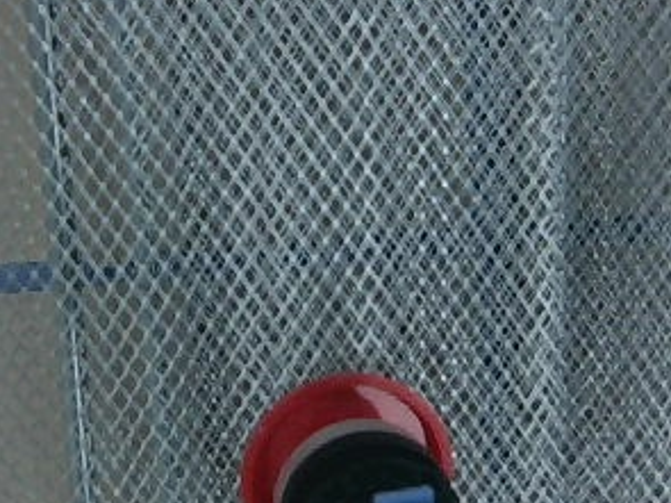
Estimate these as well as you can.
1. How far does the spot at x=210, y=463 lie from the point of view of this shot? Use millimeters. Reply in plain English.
Roughly 358 mm.
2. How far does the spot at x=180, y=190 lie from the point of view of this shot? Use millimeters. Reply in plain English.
Roughly 337 mm.
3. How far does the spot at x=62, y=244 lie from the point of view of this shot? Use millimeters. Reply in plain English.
Roughly 343 mm.
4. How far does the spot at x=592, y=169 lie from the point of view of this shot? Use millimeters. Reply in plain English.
Roughly 343 mm.
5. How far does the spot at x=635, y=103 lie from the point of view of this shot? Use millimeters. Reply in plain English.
Roughly 339 mm.
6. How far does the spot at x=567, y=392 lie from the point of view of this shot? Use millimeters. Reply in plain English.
Roughly 360 mm.
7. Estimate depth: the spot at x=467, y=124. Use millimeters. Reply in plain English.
Depth: 336 mm.
